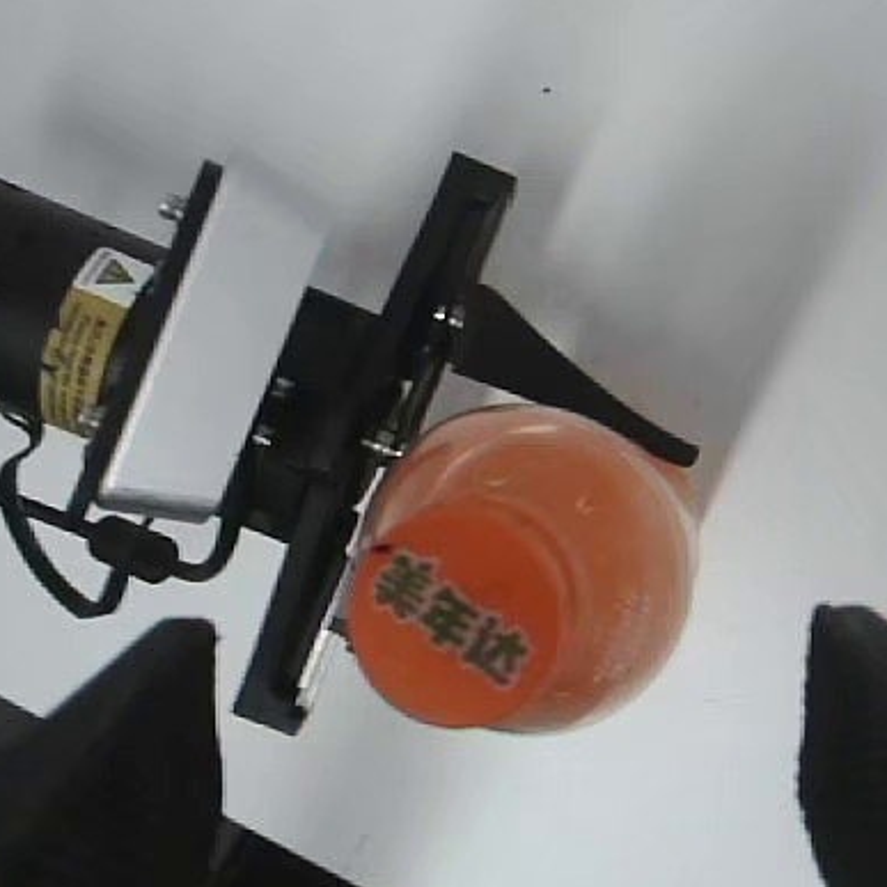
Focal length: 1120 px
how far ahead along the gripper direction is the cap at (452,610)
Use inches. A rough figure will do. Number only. 1
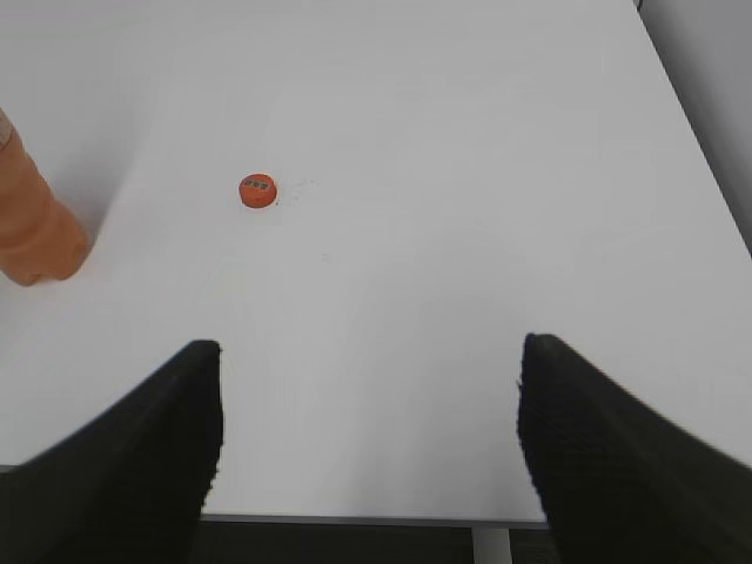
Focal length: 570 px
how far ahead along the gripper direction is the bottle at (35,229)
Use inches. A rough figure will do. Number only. 11
